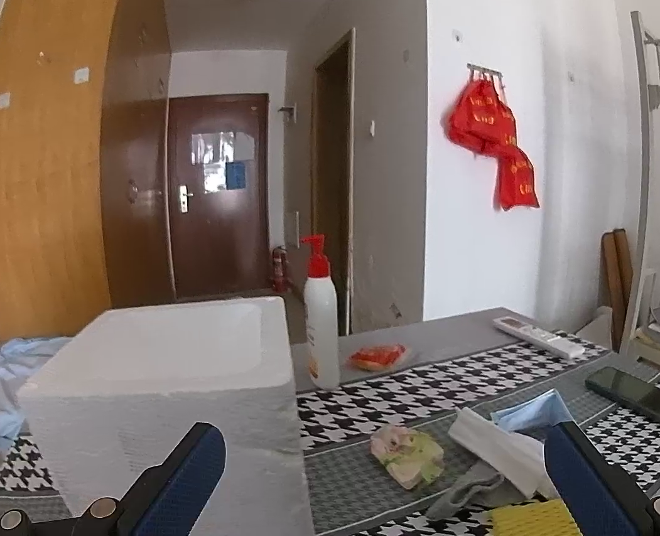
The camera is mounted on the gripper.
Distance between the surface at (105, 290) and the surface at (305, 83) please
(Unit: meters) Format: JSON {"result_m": 2.494}
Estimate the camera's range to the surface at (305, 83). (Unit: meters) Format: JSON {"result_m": 3.052}
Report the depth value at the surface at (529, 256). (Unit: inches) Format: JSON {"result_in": 69.4}
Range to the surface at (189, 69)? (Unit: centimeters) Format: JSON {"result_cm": 337.4}
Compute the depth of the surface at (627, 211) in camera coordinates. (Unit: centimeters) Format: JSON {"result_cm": 199.4}
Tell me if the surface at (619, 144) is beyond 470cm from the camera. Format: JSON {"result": false}
